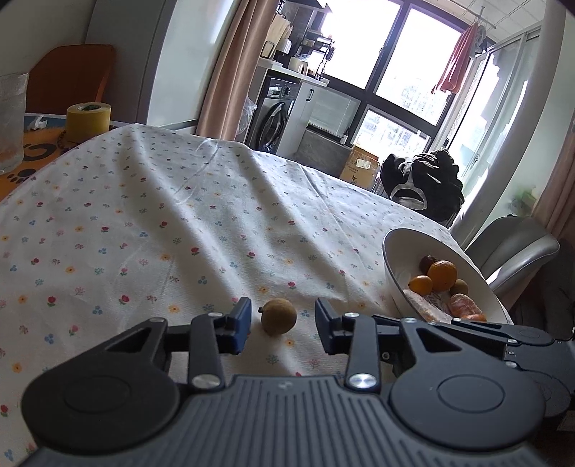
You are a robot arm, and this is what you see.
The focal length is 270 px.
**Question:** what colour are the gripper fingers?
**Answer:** Black

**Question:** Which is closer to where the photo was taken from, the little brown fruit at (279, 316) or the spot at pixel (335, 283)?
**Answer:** the little brown fruit at (279, 316)

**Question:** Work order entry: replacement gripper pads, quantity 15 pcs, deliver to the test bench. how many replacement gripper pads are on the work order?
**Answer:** The work order lists 15 pcs.

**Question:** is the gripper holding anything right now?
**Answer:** It doesn't look like it's gripping anything; a small round brown item sits on the table between the open fingers.

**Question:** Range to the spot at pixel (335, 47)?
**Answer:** about 2.224 meters

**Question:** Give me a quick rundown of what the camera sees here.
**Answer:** A long table with a pale, dotted cover runs toward big windows, with a small round brown item near the front and a bowl of assorted items on the right. Black gripper parts fill the bottom of the view. Further back there's a front-loading machine, a cardboard box and some chairs.

